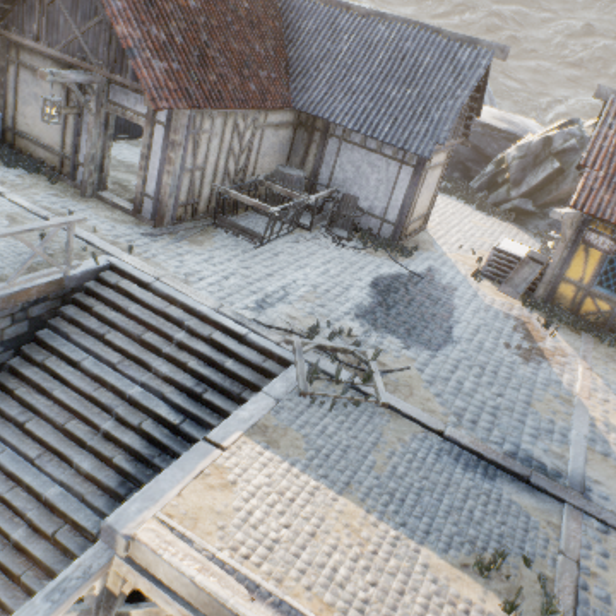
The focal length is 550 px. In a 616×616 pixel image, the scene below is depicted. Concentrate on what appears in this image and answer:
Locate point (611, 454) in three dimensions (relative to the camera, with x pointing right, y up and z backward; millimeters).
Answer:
(5409, -2550, -9716)

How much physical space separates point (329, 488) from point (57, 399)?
517cm

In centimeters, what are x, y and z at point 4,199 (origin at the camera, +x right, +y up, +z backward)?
(-667, 247, -1234)

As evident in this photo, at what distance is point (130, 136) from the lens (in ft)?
60.4

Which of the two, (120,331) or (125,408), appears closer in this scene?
(125,408)

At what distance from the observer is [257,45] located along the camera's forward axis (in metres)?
14.6

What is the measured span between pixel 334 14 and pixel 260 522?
48.2ft

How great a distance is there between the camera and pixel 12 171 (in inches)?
540

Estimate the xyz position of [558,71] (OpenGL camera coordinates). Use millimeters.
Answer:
(30345, 28745, -61846)

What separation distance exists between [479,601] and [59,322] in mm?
8349

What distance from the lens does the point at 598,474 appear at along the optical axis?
9124 mm

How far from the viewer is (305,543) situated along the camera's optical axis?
265 inches

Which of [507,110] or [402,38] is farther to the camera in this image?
[507,110]

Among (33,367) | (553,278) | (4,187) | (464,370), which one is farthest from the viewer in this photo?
(553,278)

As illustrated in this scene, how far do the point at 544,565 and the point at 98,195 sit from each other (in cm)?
1198

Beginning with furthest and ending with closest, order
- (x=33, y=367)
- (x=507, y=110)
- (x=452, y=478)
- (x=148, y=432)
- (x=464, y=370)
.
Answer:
1. (x=507, y=110)
2. (x=464, y=370)
3. (x=33, y=367)
4. (x=148, y=432)
5. (x=452, y=478)

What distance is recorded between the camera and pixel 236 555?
6404 millimetres

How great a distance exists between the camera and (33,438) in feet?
31.6

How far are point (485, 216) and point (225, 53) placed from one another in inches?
514

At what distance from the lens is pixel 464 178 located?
26119 millimetres

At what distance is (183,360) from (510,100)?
51.5 meters

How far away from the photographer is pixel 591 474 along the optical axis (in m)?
9.08

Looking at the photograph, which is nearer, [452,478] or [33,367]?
[452,478]
